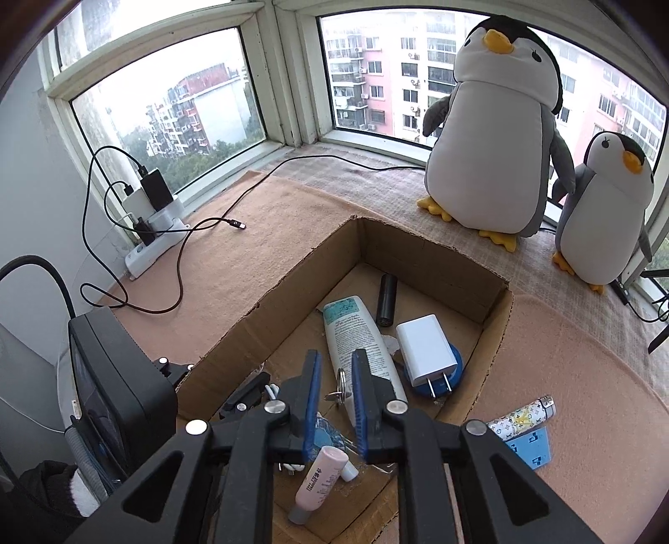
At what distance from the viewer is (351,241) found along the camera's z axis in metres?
0.260

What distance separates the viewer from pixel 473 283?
20.6cm

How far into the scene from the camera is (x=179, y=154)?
39.1cm

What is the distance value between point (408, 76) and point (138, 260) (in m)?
0.555

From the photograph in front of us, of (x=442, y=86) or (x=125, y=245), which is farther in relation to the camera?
(x=125, y=245)

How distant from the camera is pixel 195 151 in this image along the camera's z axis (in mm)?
415

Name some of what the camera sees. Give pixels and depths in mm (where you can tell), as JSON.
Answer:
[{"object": "black cylinder", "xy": [387, 299], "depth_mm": 236}, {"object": "cardboard box", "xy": [494, 301], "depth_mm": 199}, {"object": "blue phone stand", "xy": [529, 446], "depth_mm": 147}, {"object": "patterned lighter", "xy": [523, 416], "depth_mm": 161}, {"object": "ring", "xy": [339, 387]}, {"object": "blue cap", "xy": [455, 376], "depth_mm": 183}]

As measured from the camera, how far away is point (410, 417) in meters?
0.071

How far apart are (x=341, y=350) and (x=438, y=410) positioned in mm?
97

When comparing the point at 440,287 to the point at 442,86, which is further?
the point at 442,86

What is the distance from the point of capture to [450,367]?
16.9 centimetres

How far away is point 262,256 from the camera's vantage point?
0.321m

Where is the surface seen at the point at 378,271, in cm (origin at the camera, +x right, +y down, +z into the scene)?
(4.6, -2.0, 27.8)

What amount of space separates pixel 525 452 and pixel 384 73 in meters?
0.585

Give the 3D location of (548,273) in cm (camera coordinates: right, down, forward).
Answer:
(27.9, -2.2, 25.5)

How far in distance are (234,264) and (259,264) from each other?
3.8 centimetres

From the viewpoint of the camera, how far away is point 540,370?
190 millimetres
